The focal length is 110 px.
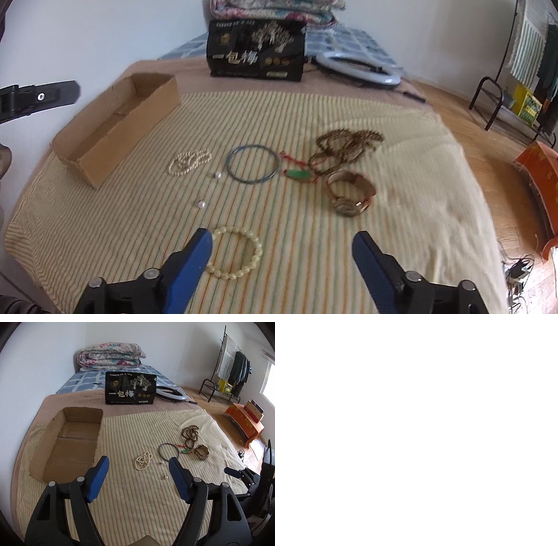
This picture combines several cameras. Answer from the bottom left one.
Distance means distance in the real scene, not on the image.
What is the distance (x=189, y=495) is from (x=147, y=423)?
34.9cm

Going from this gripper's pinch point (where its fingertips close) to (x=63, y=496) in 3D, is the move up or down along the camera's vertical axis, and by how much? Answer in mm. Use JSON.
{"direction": "down", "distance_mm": 18}

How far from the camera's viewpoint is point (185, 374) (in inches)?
66.95

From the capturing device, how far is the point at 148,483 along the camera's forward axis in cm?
24.3

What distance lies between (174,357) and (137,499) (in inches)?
77.58

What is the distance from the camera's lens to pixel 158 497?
0.217m

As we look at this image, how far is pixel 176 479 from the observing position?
0.087m

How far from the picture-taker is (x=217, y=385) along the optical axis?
1505mm

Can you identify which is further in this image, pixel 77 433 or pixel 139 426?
pixel 139 426

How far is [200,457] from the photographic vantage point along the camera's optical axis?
310mm

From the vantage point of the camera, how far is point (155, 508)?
196 mm

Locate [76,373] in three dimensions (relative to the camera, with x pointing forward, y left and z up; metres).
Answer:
(0.877, 0.654, 0.607)

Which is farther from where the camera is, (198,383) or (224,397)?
(224,397)

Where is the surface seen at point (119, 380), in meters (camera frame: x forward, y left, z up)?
(0.419, 0.077, 0.219)

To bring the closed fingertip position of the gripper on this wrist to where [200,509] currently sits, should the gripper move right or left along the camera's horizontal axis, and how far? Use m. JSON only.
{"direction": "right", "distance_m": 0.039}

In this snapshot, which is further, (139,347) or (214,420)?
(139,347)

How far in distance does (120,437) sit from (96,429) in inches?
3.50

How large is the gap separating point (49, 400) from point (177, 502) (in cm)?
71.7

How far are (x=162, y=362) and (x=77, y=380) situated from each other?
1.401 m

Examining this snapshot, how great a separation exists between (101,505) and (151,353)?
1824 mm

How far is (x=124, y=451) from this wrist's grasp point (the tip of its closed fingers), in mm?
176

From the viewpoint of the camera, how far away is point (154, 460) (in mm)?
293

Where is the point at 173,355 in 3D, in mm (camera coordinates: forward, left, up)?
(1398, -615, 1276)

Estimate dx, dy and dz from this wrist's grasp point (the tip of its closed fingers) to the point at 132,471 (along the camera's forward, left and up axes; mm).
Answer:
(130, 14, -71)

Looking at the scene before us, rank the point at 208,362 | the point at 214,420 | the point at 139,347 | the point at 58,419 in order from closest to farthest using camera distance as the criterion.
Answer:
the point at 58,419, the point at 214,420, the point at 139,347, the point at 208,362

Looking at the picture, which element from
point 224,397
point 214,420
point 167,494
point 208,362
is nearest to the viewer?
point 167,494

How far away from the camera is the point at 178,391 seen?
68.2 centimetres
